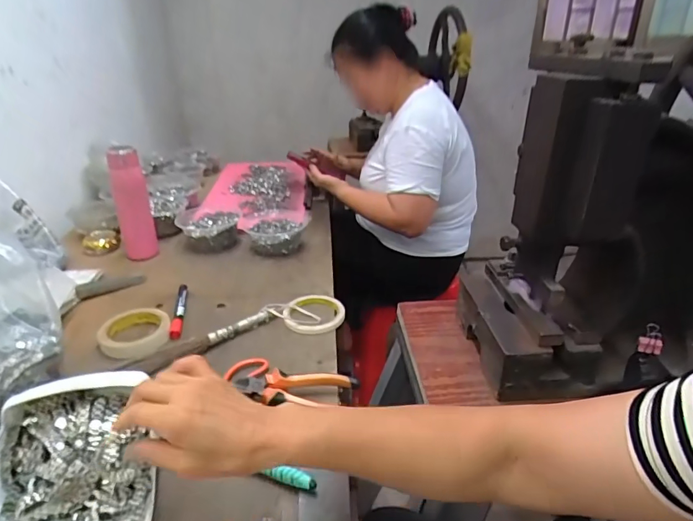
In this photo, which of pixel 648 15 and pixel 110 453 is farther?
pixel 648 15

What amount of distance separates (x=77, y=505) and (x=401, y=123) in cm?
92.6

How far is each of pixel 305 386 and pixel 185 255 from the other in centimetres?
47.6

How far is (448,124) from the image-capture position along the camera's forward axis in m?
1.08

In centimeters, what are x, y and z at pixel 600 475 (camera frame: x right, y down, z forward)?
(18.1, 15.3, 31.6)

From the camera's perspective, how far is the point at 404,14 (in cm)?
112.8

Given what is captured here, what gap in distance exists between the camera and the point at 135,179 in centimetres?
83.2

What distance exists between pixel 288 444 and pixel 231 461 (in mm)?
44

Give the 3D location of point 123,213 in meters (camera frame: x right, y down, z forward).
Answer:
(-0.444, -0.094, 0.884)

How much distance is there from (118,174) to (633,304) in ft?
2.84

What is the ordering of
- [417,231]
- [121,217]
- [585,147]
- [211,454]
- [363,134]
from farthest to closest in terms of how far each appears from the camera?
[363,134] > [417,231] > [121,217] > [585,147] > [211,454]

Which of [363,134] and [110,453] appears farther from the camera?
[363,134]

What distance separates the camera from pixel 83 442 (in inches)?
16.76

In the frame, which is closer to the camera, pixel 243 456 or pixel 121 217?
pixel 243 456

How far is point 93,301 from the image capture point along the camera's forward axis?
0.75 m

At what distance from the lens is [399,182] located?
1029 mm

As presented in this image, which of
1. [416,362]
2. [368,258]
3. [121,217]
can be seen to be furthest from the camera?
[368,258]

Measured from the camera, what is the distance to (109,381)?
0.46 m

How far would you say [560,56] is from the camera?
0.54m

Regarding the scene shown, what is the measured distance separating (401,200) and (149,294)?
57.9 cm

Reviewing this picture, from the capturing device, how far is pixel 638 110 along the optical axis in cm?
46.0

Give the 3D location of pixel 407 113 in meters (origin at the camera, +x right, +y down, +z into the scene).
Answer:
(0.144, -0.347, 1.051)

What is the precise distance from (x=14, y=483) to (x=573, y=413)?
0.51m
